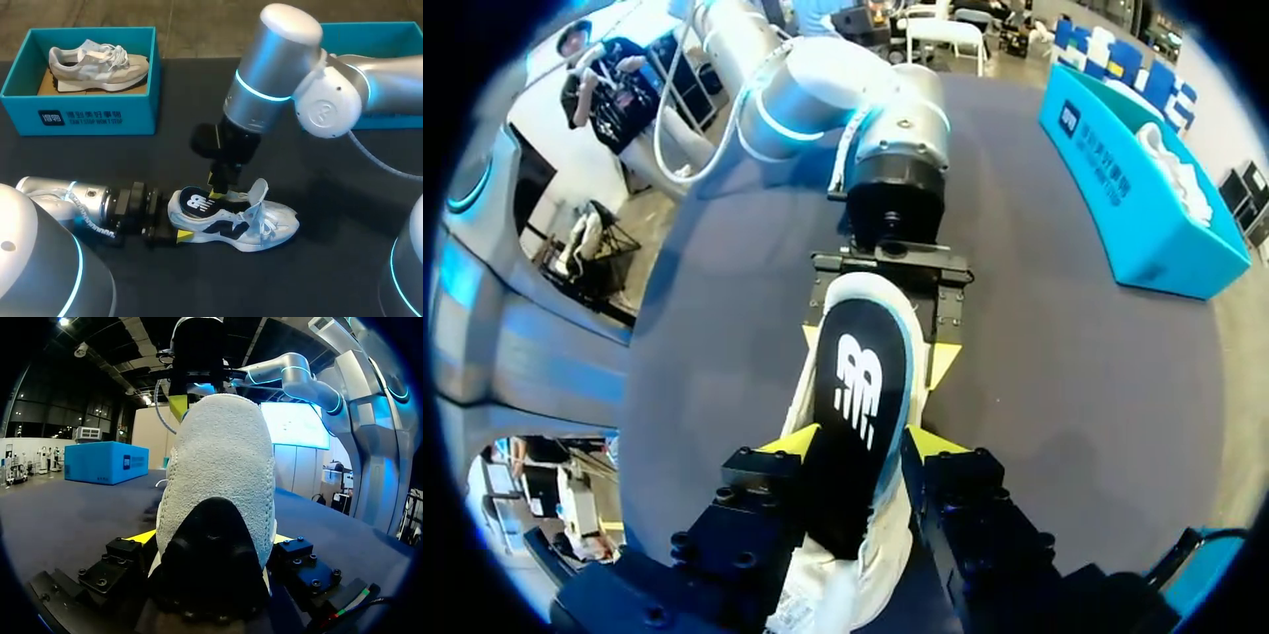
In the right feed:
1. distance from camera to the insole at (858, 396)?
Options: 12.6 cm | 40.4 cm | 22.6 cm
12.6 cm
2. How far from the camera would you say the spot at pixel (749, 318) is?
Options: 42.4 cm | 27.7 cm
27.7 cm
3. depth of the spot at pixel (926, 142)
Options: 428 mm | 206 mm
206 mm
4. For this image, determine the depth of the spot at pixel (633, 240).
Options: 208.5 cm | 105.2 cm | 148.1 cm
148.1 cm
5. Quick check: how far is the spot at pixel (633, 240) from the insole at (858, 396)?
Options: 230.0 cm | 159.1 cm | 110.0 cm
230.0 cm
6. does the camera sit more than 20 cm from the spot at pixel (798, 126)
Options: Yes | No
Yes
